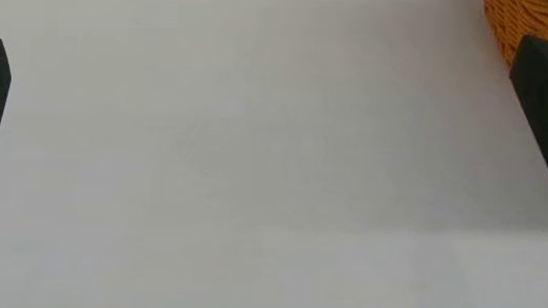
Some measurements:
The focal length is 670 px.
In camera coordinates, pixel (211, 177) has a depth of 37.4 cm.
From where the picture was taken, pixel (234, 284) is about 32.7 cm away.
The estimated distance from pixel (211, 177) to pixel (294, 152) is 5.2 cm.
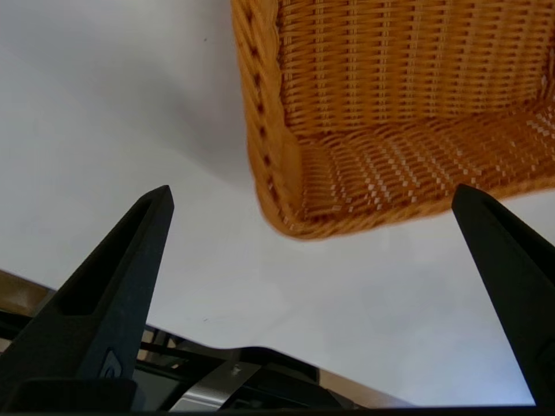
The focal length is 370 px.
In camera coordinates, pixel (409, 346) has a depth of 44.2 cm.
From where the picture was taken, pixel (143, 144) is about 26.5 cm away.
The estimated distance from pixel (143, 144) to pixel (102, 153) is 2.8 cm.
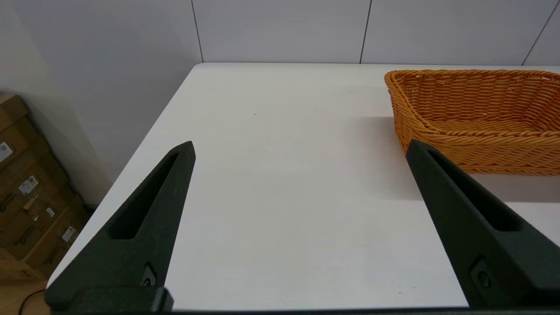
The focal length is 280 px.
In camera coordinates, pixel (142, 75) has a depth of 75.6 cm.
From where the picture was taken, pixel (14, 215) is about 93.9 cm away.
The estimated distance from pixel (180, 68) to pixel (44, 195) is 79.7 cm.
